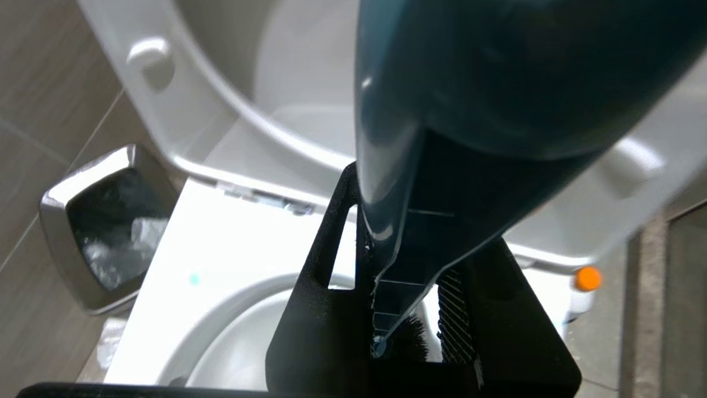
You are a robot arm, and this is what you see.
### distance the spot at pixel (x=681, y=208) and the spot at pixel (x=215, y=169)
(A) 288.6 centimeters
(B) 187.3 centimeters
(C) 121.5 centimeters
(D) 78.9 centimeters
(D)

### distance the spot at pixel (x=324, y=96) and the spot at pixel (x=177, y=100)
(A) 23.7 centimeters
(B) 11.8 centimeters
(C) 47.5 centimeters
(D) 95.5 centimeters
(B)

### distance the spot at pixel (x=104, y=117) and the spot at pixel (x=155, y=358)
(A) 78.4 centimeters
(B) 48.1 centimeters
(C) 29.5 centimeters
(B)

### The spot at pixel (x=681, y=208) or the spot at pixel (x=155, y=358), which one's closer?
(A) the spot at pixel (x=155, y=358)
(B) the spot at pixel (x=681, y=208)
(A)

